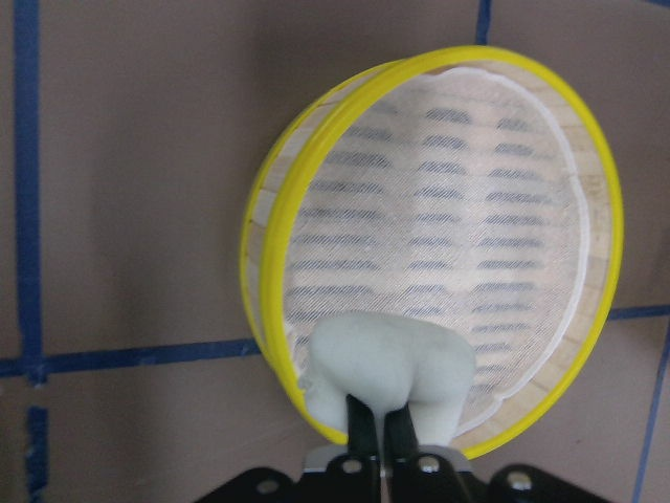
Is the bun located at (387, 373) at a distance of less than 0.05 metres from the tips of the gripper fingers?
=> Yep
